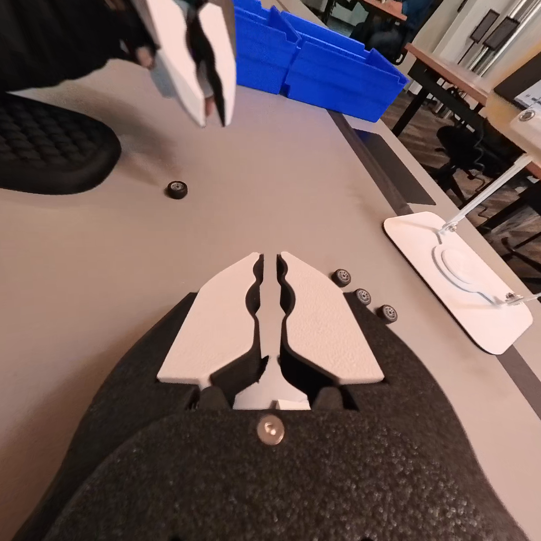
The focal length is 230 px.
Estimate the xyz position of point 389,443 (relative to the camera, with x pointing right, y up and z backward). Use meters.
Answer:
(0.025, -0.036, -0.047)

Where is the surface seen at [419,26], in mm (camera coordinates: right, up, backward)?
(1839, 3012, -2803)

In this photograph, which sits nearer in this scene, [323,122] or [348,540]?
[348,540]

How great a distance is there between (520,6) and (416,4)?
198.4 cm

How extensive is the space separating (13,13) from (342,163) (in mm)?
427

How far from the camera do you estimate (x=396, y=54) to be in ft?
9.72

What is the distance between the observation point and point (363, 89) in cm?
53.1

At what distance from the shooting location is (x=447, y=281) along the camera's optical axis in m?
0.33

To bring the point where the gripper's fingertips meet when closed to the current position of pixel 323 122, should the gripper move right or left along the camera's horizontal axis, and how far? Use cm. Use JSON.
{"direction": "right", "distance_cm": 12.0}

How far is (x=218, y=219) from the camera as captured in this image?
26.6cm

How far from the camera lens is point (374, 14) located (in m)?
2.38

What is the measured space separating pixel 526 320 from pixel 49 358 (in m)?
0.55

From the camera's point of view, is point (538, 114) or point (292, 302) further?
point (538, 114)

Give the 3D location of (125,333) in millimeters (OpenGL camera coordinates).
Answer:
(-112, -49, -176)

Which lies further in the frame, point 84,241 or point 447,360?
point 447,360

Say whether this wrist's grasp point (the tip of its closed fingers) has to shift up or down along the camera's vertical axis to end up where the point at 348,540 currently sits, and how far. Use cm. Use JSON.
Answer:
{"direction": "down", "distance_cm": 5.2}

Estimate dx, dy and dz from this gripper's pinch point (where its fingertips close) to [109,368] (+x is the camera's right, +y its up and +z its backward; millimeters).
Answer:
(-114, -79, -17)

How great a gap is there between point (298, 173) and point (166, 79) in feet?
0.74

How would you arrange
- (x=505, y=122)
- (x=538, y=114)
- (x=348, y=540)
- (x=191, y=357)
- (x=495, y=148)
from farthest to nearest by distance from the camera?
(x=495, y=148) > (x=505, y=122) > (x=538, y=114) > (x=191, y=357) > (x=348, y=540)

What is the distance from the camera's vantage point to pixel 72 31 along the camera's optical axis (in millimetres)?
205

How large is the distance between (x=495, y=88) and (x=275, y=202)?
0.30m

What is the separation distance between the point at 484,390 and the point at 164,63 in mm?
436

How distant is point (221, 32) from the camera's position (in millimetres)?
204

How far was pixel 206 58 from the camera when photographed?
0.686 ft

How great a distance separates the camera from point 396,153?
540 millimetres

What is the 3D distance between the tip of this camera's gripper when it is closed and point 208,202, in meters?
0.17

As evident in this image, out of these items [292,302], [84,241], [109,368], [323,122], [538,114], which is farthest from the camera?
[323,122]
